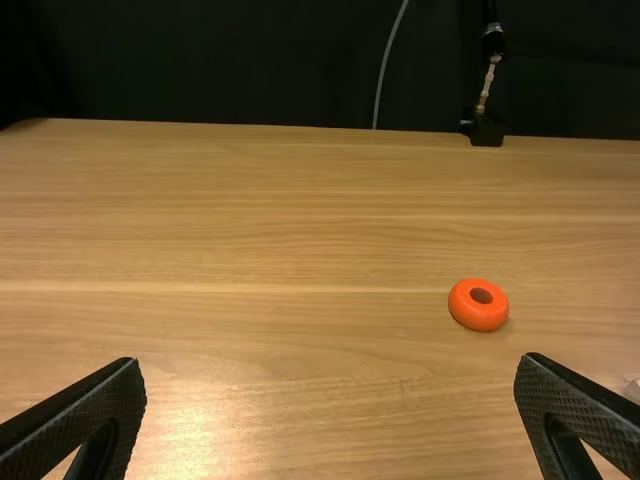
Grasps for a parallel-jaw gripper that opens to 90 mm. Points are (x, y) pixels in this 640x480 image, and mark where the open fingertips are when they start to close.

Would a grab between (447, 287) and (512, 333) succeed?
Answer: Yes

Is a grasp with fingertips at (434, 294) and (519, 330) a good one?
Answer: Yes

